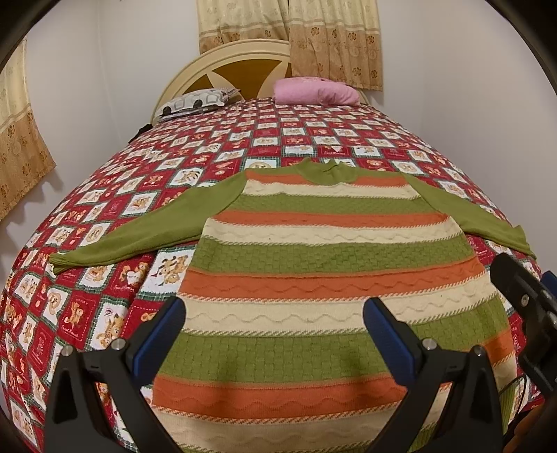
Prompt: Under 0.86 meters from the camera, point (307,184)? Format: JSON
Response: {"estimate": true}

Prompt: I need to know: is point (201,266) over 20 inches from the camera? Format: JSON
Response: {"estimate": false}

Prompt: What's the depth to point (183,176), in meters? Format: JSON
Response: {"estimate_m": 0.472}

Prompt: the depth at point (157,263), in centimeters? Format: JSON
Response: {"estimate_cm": 27.3}

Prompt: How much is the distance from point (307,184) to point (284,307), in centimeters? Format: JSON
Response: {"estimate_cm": 25.1}

